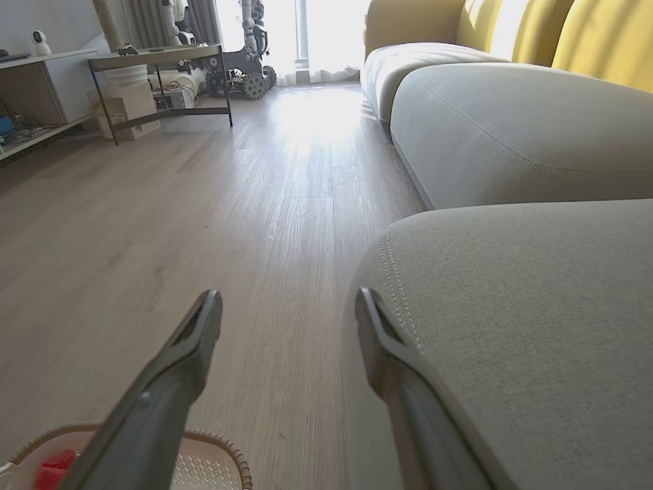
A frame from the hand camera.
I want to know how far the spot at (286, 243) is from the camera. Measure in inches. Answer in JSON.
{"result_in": 40.7}

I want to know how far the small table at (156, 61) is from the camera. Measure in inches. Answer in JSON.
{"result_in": 72.7}

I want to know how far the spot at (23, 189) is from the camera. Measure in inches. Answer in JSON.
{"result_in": 58.5}

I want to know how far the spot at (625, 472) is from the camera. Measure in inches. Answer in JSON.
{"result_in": 7.3}

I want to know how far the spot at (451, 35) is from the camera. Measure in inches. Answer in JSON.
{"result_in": 95.5}

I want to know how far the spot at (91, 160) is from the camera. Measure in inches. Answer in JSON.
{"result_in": 71.0}

